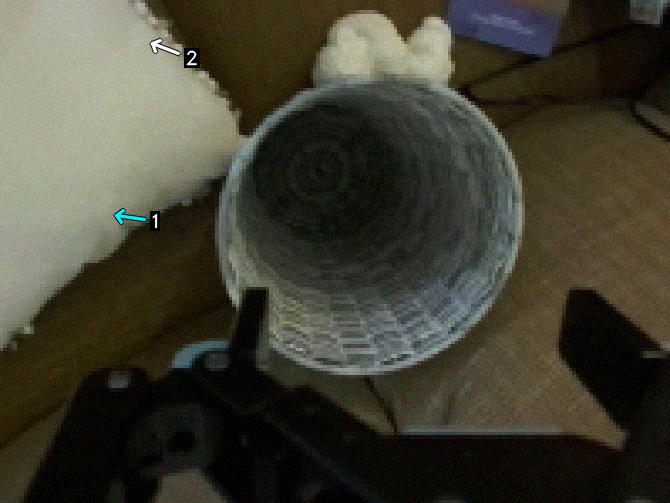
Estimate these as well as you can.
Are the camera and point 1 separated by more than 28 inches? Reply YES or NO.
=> NO.
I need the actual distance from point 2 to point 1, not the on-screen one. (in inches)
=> Around 7.0 inches.
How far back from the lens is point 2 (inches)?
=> Around 21.1 inches.
